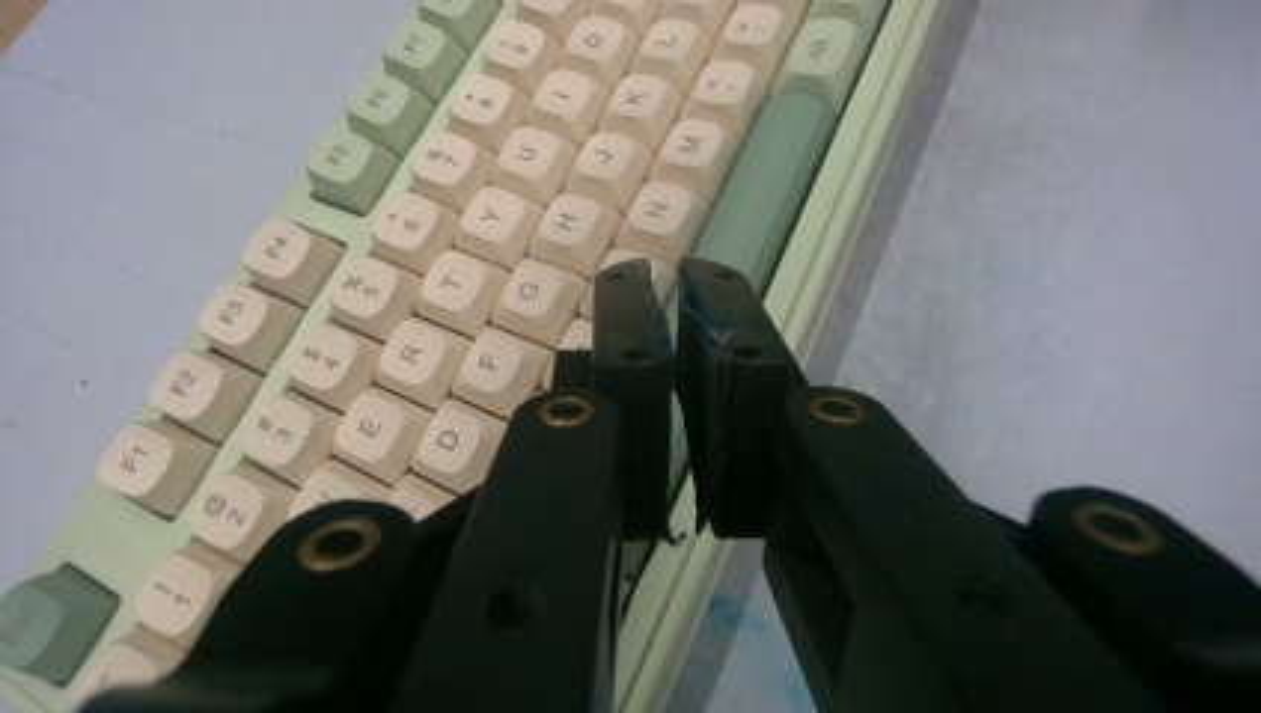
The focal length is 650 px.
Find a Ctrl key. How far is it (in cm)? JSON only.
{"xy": [57, 607], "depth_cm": 13.4}
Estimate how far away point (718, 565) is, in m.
0.14
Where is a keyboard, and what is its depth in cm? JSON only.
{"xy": [566, 138], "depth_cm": 16.4}
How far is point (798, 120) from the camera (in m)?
0.15
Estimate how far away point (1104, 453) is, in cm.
13.5
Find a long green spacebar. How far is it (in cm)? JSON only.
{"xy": [750, 224], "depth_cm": 14.2}
